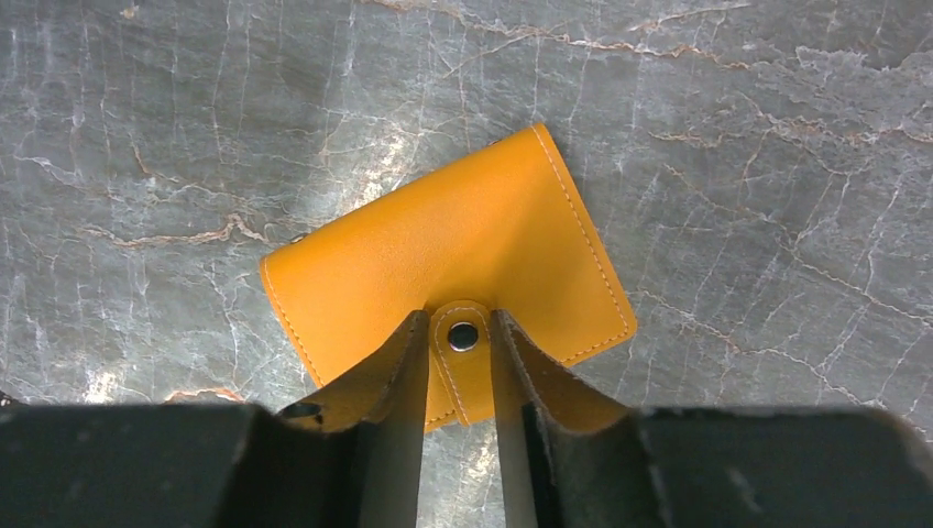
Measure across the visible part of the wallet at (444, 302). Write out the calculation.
Real span ≈ 10.4 cm
Edges: (309, 370), (594, 227)
Apparent span = sqrt((594 - 309)^2 + (370 - 227)^2) = 319 px
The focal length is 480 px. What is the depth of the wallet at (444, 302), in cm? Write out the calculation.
Distance = focal length * real span / apparent span = 480 * 10.4 / 319 = 15.6 cm
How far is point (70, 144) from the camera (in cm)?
17.4
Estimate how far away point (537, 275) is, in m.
0.149
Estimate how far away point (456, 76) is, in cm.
15.7
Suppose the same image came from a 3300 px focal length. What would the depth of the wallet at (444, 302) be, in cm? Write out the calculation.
Distance = focal length * real span / apparent span = 3300 * 10.4 / 319 = 107.6 cm
